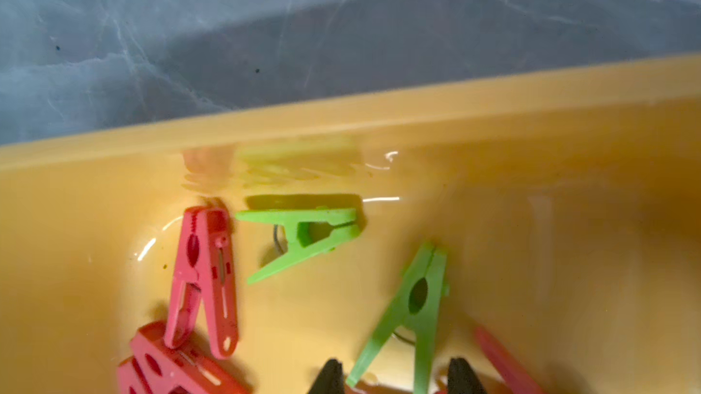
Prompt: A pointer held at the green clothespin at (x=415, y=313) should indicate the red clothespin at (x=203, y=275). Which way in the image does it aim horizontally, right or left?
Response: Left

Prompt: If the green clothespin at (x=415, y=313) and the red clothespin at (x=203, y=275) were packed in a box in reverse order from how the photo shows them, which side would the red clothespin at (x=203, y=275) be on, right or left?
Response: Right

